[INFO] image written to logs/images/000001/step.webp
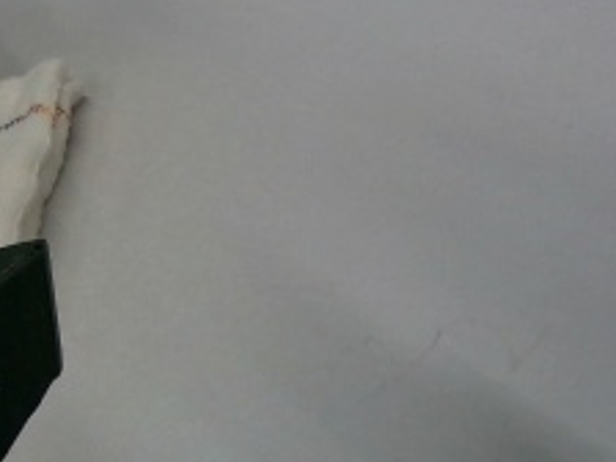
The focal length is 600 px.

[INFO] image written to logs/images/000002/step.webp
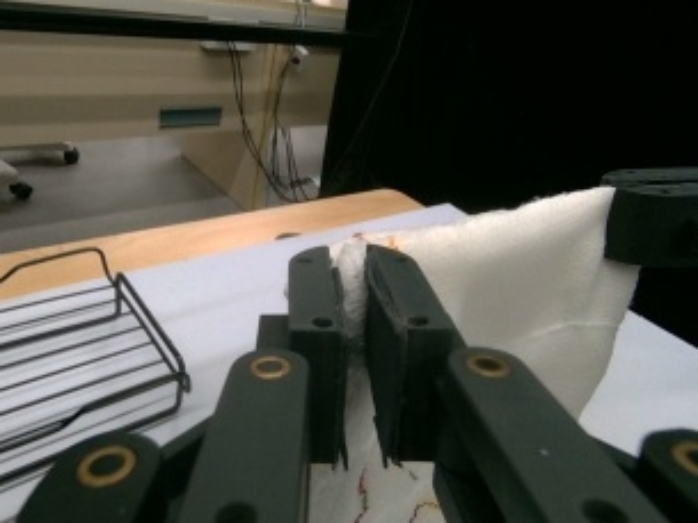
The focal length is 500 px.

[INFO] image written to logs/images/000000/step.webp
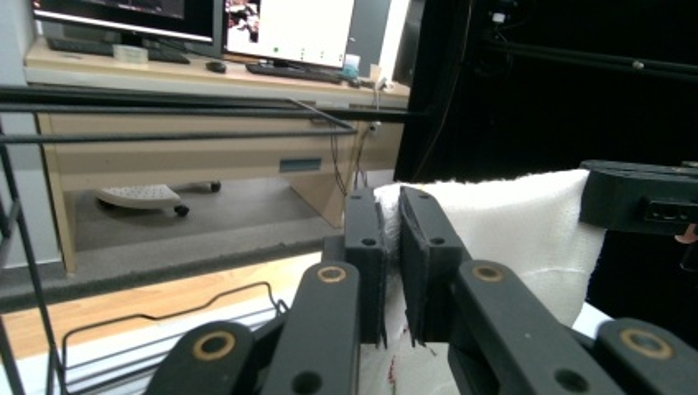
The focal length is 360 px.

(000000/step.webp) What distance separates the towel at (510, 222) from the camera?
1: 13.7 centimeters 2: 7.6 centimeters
1
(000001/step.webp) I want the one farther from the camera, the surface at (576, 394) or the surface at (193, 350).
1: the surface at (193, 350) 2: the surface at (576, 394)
1
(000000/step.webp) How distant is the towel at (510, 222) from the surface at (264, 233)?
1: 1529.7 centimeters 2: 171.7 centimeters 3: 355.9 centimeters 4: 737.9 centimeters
2
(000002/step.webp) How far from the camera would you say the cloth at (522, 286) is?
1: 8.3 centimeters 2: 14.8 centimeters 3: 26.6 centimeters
2
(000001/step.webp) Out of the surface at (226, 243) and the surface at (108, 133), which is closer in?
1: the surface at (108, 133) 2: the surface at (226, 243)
2
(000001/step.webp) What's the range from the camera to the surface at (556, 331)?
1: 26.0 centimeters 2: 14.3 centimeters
2
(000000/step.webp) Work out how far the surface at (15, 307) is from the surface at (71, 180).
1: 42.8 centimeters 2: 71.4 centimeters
1
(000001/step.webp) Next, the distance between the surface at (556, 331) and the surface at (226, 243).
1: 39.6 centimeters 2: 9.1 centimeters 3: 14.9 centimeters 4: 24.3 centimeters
2
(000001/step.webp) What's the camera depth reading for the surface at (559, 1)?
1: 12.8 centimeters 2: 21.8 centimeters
2
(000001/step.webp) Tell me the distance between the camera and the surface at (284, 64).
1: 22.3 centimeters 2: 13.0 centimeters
1
